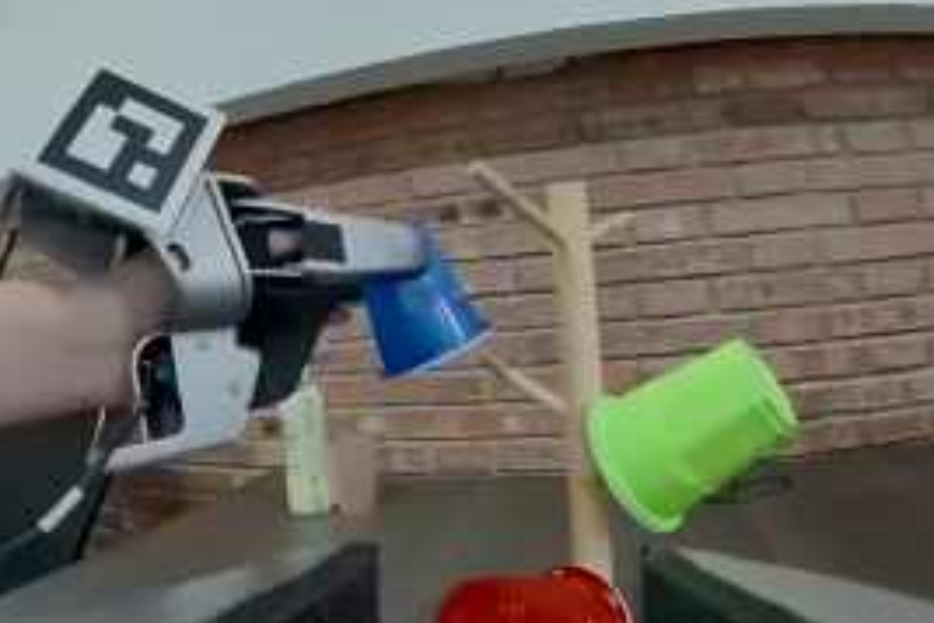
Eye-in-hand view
How far does the green cup seen at column 701, row 421 extend at its longest (inches)? Answer: 3.4 inches.
For the green cup seen at column 701, row 421, is its width over 1.2 inches? Answer: Yes.
How far away does the green cup seen at column 701, row 421 sit from the point where this was shot (inches)? Answer: 8.4 inches.
